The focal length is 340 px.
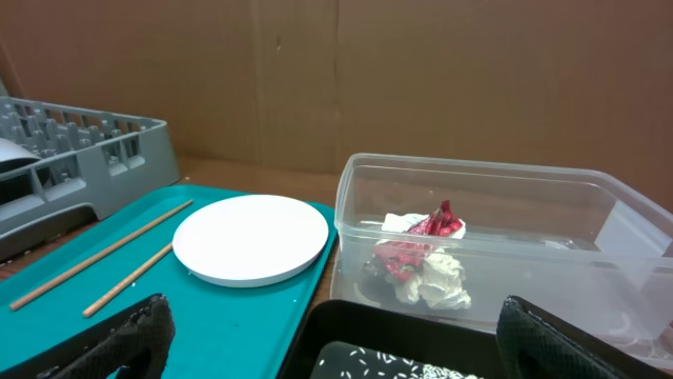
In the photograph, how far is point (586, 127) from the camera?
51.3 centimetres

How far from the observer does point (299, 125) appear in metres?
0.63

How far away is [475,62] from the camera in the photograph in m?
0.51

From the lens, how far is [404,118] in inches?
22.64

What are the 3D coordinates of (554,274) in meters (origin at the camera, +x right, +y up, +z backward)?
(0.183, -0.071, -0.280)

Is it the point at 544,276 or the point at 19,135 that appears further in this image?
the point at 19,135

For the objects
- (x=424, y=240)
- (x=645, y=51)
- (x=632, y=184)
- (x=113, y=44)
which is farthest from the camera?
(x=113, y=44)

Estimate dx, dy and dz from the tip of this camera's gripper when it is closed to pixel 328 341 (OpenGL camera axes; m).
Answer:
(-0.004, -0.100, -0.204)

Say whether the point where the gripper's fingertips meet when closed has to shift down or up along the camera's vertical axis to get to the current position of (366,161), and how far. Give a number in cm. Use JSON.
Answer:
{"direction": "up", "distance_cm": 6.8}

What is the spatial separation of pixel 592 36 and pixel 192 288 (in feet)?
1.98

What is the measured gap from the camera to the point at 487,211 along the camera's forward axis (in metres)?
0.45

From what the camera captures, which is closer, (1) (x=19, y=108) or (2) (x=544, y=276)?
(2) (x=544, y=276)

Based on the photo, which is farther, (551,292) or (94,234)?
(94,234)

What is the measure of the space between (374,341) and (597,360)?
0.25 metres

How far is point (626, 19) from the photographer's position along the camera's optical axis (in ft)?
1.47

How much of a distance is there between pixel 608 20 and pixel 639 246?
1.018 ft

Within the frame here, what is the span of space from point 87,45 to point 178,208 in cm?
44.3

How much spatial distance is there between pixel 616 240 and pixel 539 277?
166 millimetres

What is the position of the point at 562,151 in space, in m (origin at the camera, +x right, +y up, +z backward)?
(0.362, 0.058, -0.536)

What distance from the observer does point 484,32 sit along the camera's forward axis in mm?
493

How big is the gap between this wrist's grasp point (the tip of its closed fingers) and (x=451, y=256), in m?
0.22

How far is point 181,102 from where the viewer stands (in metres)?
0.67

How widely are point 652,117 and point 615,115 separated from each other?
0.04 metres

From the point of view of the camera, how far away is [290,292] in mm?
356

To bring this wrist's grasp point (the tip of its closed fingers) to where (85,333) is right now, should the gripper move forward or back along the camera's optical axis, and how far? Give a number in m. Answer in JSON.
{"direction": "back", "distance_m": 0.026}

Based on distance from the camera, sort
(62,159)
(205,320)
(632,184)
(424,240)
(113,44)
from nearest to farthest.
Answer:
(424,240) < (205,320) < (62,159) < (632,184) < (113,44)

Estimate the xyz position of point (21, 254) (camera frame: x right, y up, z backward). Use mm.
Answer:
(-374, -79, -405)
